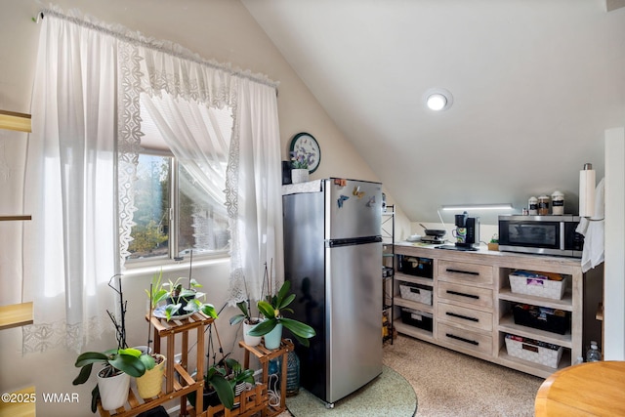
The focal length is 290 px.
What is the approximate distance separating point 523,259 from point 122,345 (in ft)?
9.28

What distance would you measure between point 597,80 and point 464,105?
729 mm

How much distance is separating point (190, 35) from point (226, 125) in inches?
24.4

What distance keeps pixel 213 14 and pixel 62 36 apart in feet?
3.28

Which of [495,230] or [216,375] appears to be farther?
[495,230]

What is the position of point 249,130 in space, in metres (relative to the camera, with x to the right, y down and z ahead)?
(-0.45, -0.56, 2.10)

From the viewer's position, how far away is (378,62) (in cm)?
224

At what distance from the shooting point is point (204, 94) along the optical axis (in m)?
1.92

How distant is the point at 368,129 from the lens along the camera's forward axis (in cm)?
283

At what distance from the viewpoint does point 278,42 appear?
2.45 meters

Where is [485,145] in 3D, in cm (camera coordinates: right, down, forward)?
(143, -52, 241)

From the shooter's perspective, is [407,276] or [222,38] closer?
[222,38]

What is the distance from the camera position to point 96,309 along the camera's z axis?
1503 millimetres

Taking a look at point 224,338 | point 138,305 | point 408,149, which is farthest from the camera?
point 408,149

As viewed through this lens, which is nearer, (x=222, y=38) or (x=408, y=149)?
(x=222, y=38)

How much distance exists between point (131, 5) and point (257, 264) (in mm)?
1770

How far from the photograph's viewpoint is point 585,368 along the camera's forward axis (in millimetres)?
983

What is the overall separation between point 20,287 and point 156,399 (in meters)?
0.85

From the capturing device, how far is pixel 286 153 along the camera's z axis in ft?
8.23

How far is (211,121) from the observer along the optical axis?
6.45ft

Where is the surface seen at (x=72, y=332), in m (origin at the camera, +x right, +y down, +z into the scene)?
(-1.16, 0.60, 1.42)

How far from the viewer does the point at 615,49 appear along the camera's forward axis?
5.37 ft

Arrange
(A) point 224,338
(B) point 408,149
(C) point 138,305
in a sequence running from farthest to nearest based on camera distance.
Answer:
(B) point 408,149 → (A) point 224,338 → (C) point 138,305
